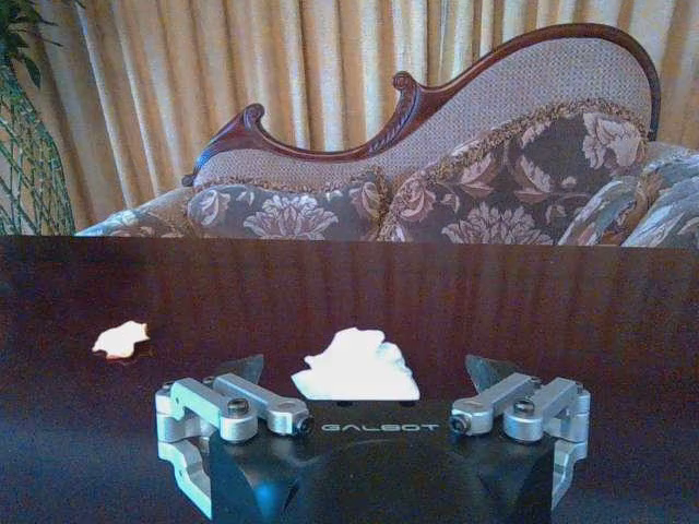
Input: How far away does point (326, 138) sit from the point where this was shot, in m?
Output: around 2.112 meters
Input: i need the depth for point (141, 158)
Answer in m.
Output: around 2.322 meters
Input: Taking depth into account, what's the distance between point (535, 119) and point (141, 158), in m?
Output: around 2.004 meters
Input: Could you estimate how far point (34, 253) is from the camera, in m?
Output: around 0.475 meters
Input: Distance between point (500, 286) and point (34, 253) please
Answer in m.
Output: around 0.493 meters
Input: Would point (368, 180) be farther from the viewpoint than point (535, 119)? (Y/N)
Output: Y
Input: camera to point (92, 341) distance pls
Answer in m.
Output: around 0.303 meters
